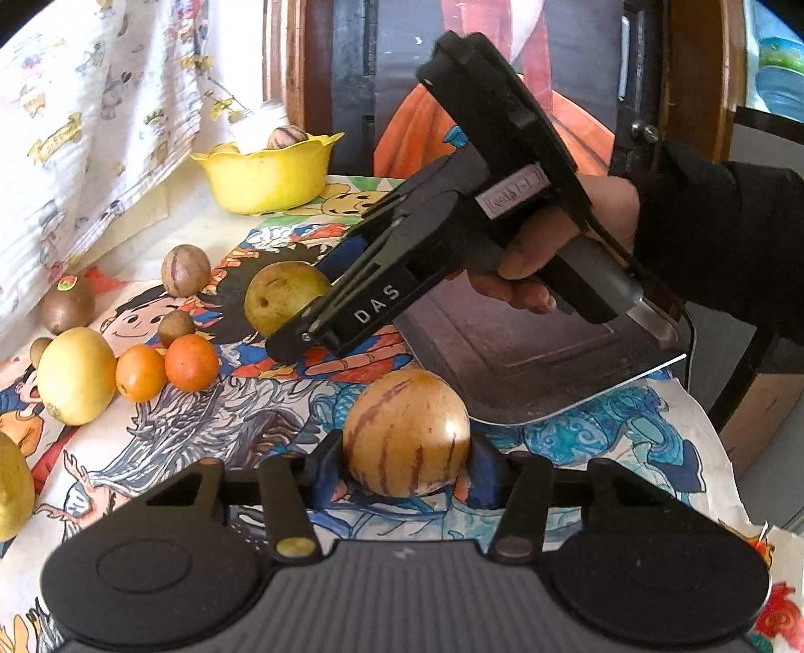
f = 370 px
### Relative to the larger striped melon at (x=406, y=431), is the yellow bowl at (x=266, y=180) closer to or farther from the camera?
Farther

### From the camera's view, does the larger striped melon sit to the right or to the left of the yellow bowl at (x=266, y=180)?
Right

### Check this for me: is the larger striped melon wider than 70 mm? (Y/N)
N

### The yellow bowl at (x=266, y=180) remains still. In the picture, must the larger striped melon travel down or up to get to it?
Up

